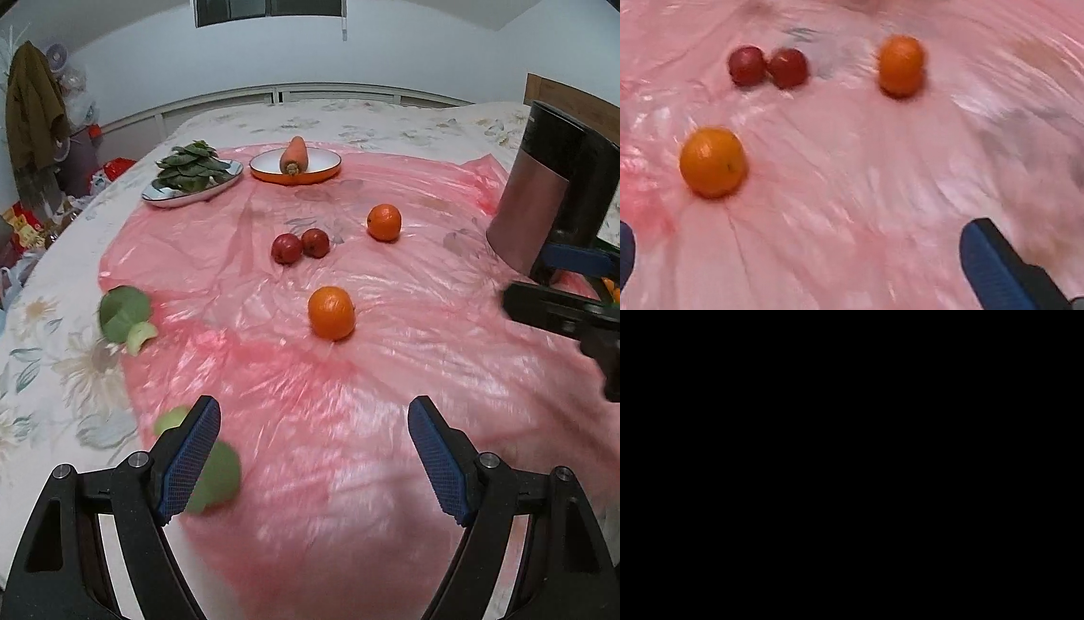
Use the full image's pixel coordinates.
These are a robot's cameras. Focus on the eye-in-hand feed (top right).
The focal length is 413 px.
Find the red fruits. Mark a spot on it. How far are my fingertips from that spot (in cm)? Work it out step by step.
Where the fingertips would meet: pixel (801, 217), depth ≈ 12.9 cm
Red fruits: pixel (790, 69), depth ≈ 32.8 cm
Forward = object depth − fingertip depth = 32.8 − 12.9 = 19.9 cm
Right of the fingertips ≈ -0.7 cm
Down from the fingertips ≈ -6.4 cm
Distance = √(forward² + right² + down²) = √(19.9² + (-0.7)² + (-6.4)²) = 20.9 cm
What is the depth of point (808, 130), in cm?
29.4
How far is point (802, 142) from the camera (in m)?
0.286
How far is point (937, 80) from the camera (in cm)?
31.9
